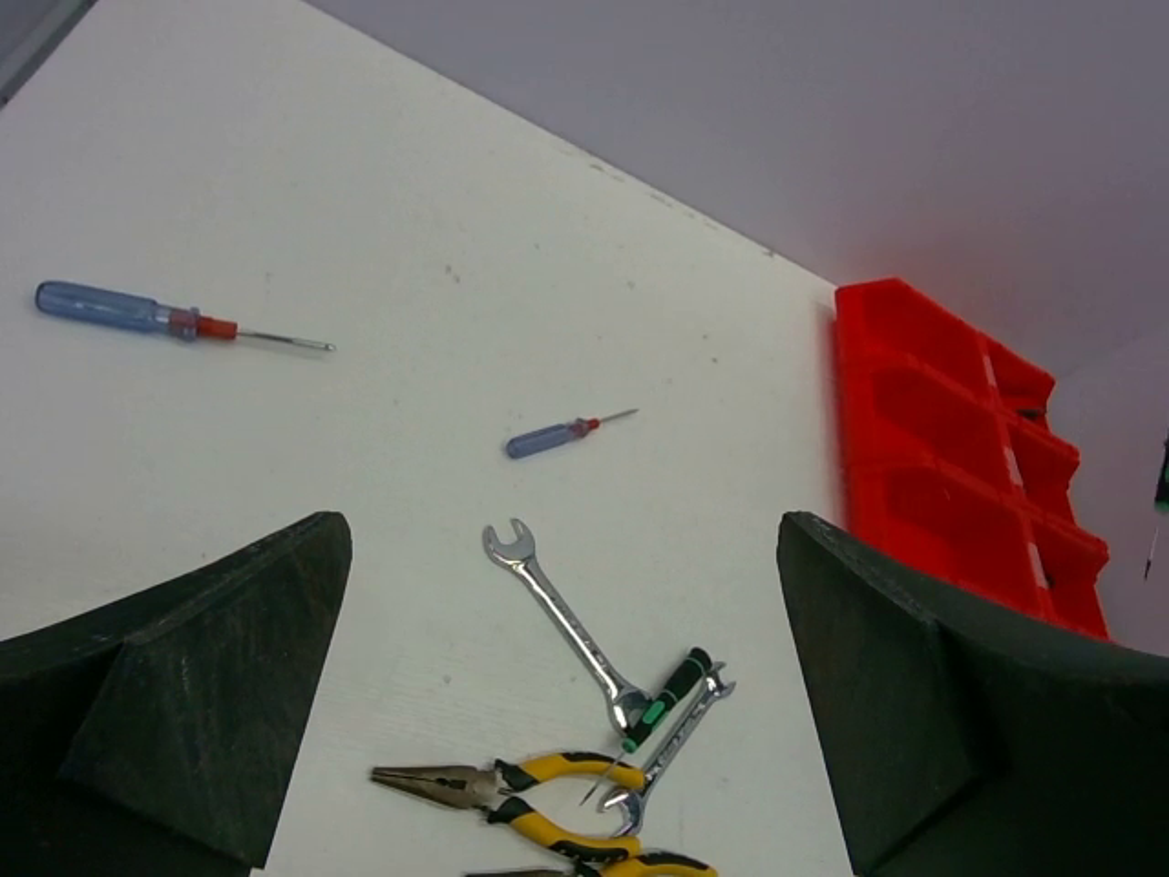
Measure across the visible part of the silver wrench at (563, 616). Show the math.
Real size ≈ 14.2 cm
Opposite edges: (510, 543), (636, 716)
Size in the image = √((636 - 510)² + (716 - 543)²) = 214 px
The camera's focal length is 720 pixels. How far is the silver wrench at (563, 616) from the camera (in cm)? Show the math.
Depth = focal length · real size / size in the image = 720 · 14.2 / 214 = 47.8 cm
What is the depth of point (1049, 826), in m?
0.066
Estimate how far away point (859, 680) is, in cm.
10.6
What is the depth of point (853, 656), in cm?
10.8
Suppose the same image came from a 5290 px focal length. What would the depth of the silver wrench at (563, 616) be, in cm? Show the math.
Depth = focal length · real size / size in the image = 5290 · 14.2 / 214 = 351.0 cm
